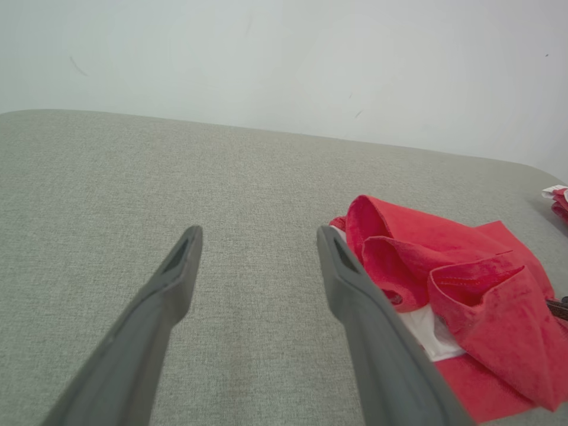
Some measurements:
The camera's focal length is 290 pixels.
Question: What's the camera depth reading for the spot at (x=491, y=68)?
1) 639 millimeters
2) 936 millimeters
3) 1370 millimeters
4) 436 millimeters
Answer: 1)

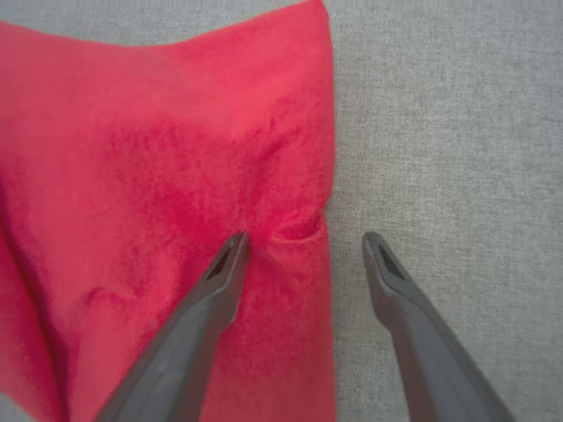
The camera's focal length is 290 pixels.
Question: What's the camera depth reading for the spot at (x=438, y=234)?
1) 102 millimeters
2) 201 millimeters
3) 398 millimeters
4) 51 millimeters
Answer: 1)

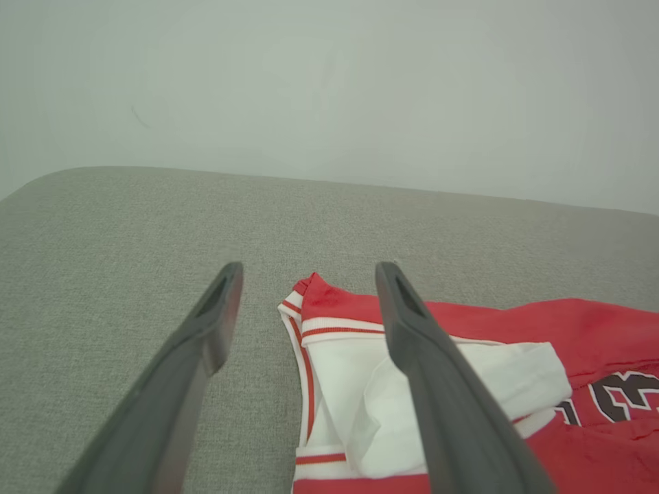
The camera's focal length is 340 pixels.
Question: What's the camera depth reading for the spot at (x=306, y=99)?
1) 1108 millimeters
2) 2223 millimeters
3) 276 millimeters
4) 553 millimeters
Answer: 4)

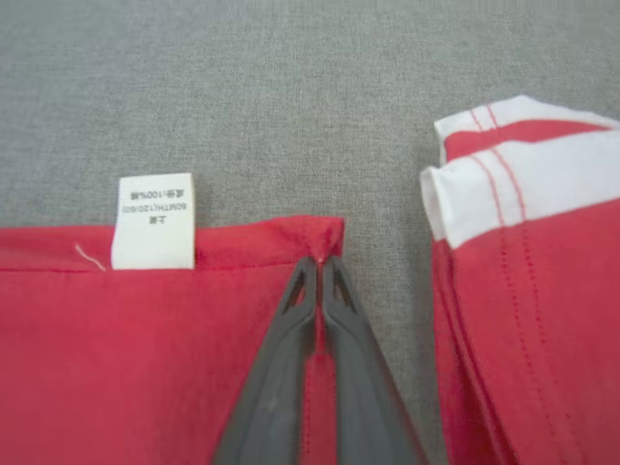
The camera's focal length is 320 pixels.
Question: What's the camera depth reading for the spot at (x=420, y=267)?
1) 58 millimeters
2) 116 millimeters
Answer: 2)

